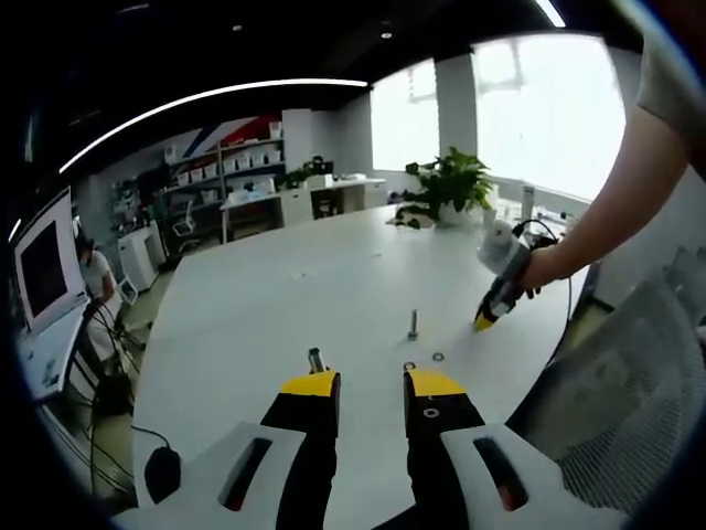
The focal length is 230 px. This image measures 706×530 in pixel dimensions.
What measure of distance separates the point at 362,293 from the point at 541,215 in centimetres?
148.0

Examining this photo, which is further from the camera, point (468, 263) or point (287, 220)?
point (287, 220)

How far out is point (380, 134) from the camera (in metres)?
4.00

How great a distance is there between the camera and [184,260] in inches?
34.07

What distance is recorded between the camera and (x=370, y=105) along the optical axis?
3.93m

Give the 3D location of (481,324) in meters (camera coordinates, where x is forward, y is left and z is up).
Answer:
(0.378, -0.205, -0.096)

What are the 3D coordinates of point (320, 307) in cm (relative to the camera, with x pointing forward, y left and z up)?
(51.0, 10.5, -8.2)

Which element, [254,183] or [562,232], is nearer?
[562,232]

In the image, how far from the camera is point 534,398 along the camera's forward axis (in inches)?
9.70

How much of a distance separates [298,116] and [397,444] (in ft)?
20.55

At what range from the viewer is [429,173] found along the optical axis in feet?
3.20

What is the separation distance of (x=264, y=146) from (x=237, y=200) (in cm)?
274.3

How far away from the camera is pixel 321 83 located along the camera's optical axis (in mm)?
3462

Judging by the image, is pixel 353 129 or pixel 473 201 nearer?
pixel 473 201

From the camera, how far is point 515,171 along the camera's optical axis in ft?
6.63

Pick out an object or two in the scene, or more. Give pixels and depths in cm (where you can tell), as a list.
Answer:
- monitor (46, 265)
- mesh chair (629, 399)
- tall stud (413, 324): 38.8 cm
- potted plant (450, 188): 92.3 cm

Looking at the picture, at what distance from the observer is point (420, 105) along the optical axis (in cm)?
295.2

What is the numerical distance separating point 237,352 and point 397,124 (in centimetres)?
424.1
